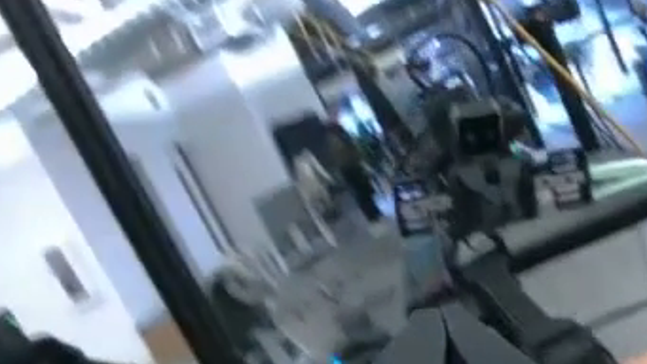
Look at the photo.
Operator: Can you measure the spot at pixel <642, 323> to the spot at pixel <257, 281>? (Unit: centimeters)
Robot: The real-world distance between the spot at pixel <642, 323> and the spot at pixel <257, 281> is approximately 157.7 cm.
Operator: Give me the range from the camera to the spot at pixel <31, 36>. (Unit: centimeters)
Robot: In this image, the depth of the spot at pixel <31, 36> is roughly 68.2 cm.
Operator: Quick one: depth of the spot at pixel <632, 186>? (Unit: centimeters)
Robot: The spot at pixel <632, 186> sits 104.7 cm from the camera.
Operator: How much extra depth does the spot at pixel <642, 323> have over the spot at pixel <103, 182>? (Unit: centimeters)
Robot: Compared with the spot at pixel <103, 182>, the spot at pixel <642, 323> is farther from the lens by 151.6 cm.
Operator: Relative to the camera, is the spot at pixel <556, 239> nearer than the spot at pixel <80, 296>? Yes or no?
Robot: Yes
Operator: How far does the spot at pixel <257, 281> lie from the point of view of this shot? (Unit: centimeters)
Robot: The spot at pixel <257, 281> has a depth from the camera of 264.6 cm.
